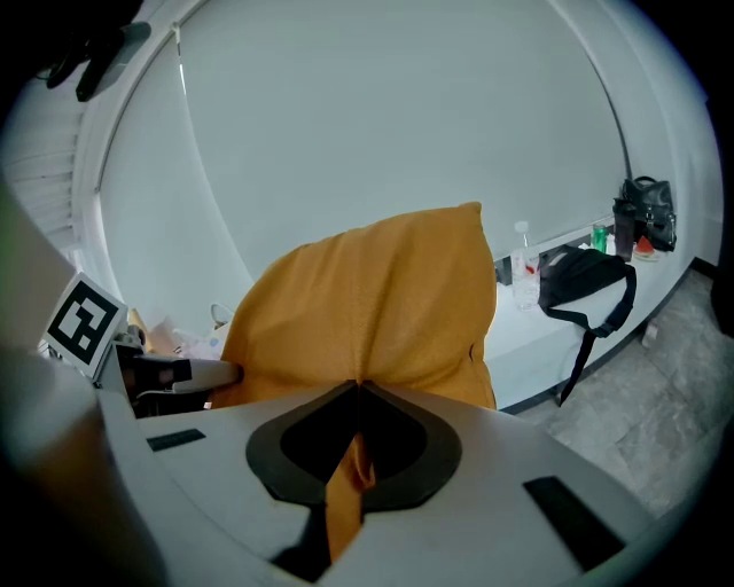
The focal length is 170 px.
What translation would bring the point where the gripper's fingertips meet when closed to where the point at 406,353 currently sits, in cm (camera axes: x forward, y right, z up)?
(0.1, 3.4, 1.4)

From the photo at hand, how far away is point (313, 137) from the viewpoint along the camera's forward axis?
0.351 meters

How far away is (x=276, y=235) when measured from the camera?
46.8 cm

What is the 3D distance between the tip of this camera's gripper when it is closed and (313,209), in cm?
44.9

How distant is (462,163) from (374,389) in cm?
52.1

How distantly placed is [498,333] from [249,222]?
757 millimetres

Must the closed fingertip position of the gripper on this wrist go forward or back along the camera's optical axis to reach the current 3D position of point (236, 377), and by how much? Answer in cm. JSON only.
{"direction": "forward", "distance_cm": 3.3}

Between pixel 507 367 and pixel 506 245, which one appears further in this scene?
pixel 506 245

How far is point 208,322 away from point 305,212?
83.1 centimetres

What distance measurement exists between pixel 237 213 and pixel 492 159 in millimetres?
756

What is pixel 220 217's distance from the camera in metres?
0.458

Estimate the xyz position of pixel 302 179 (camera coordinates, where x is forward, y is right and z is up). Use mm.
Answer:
(400, -167, 308)

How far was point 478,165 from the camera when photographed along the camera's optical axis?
0.337 metres

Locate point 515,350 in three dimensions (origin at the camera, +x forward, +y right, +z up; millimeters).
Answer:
(294, 327, -122)

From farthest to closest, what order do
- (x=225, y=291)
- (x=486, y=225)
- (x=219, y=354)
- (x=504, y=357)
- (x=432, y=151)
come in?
(x=225, y=291) > (x=219, y=354) > (x=486, y=225) > (x=432, y=151) > (x=504, y=357)

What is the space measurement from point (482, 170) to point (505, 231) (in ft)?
0.582

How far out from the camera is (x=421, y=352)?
108mm

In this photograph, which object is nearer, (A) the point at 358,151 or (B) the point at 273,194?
(A) the point at 358,151

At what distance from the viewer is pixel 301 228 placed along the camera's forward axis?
45.4 centimetres

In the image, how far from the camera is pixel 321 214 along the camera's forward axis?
43.4 cm

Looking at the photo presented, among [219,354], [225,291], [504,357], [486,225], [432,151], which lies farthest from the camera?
[225,291]

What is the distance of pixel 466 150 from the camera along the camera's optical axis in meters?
0.326

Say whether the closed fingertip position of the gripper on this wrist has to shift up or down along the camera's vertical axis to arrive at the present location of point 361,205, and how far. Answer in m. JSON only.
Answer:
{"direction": "up", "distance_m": 0.280}

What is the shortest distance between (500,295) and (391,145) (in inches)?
20.62

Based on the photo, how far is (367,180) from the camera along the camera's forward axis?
15.32 inches

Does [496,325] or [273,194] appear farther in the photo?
[273,194]

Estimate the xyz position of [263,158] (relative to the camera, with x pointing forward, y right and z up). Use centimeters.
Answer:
(38.0, -29.1, 38.9)
